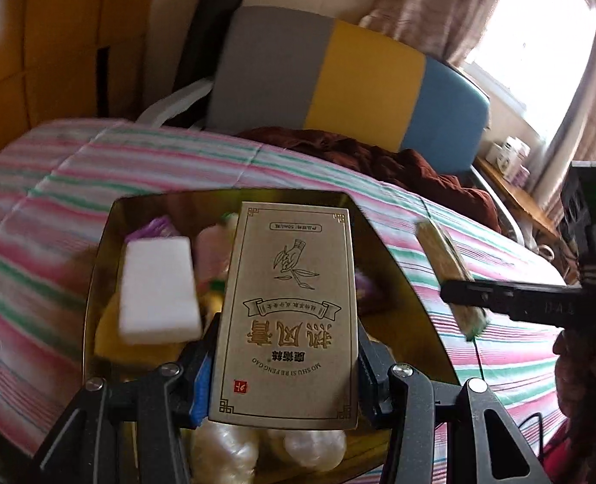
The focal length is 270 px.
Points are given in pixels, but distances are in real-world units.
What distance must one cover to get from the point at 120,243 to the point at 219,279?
132mm

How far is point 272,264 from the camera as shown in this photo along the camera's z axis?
108mm

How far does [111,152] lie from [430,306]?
0.552m

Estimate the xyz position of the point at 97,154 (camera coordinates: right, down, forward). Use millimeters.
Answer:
(-350, -158, 350)

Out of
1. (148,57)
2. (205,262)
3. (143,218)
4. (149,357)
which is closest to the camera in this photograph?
(149,357)

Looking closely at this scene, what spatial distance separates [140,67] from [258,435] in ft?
4.856

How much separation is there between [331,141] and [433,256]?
22.50 inches

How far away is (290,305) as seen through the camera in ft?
0.325

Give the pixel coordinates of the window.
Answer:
[545,33]

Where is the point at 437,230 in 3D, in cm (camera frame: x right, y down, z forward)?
(11.0, -1.0, 18.9)

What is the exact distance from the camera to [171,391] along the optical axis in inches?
2.57

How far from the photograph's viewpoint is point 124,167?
0.341 metres

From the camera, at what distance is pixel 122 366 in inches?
5.99

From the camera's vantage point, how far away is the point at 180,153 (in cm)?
40.1

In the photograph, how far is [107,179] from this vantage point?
31.4 cm

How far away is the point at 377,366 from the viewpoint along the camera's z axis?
8.1 centimetres

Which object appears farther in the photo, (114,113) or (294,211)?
(114,113)

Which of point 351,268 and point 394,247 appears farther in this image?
point 394,247
